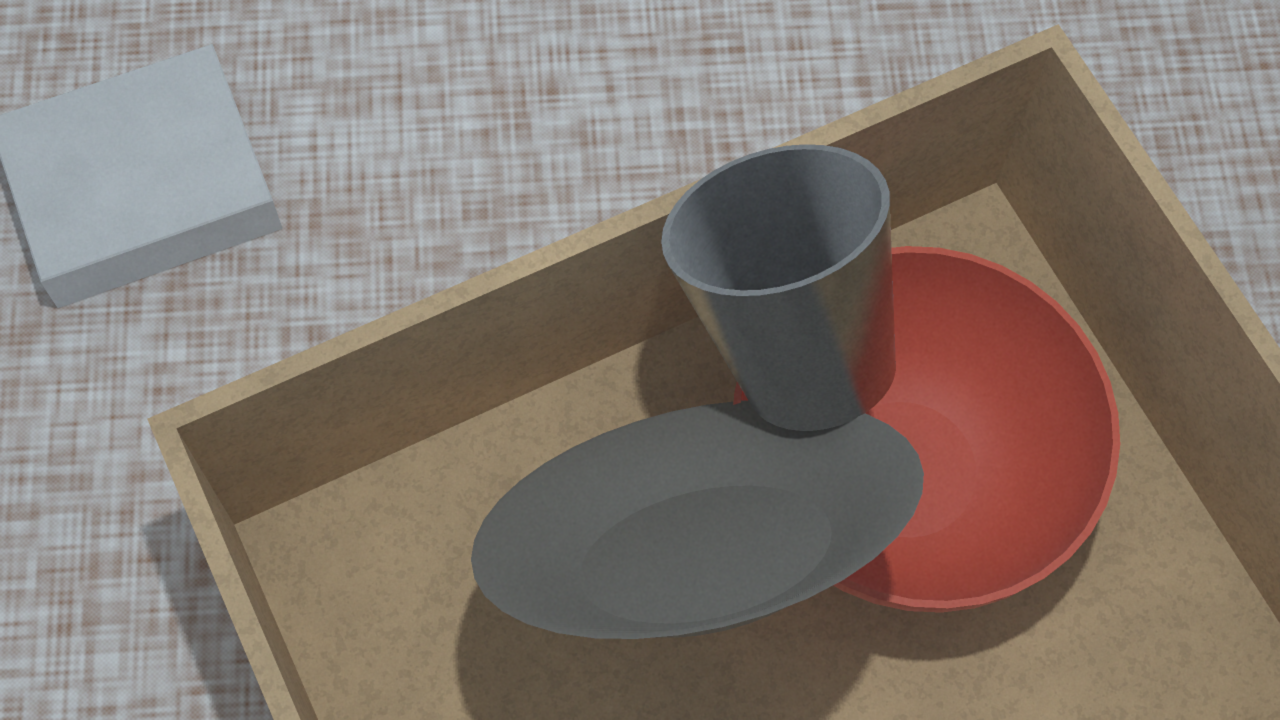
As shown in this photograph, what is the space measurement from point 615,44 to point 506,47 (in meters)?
0.05

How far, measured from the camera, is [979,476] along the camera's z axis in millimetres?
805

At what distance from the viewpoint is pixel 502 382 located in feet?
2.62

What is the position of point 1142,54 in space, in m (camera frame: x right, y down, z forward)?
(0.246, -0.149, 0.900)

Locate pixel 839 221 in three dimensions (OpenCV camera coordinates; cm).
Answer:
(7.9, -5.5, 72.6)

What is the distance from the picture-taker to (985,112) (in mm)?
787

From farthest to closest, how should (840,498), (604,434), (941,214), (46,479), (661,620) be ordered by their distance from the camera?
1. (941,214)
2. (46,479)
3. (604,434)
4. (840,498)
5. (661,620)

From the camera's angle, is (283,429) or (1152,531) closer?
(283,429)

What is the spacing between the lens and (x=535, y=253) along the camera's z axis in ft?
2.36

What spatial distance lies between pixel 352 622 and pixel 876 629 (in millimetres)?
222

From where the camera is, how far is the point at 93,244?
81.8 cm

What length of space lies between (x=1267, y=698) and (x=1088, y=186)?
228mm

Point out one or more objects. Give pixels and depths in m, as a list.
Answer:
- box [134,176]: 0.831 m
- plate [694,523]: 0.710 m

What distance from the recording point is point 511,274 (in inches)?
28.15

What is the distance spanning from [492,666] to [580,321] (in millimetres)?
150

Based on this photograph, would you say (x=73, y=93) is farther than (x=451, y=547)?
Yes

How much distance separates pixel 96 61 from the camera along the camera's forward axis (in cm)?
88.8

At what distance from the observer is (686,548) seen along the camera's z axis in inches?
27.31
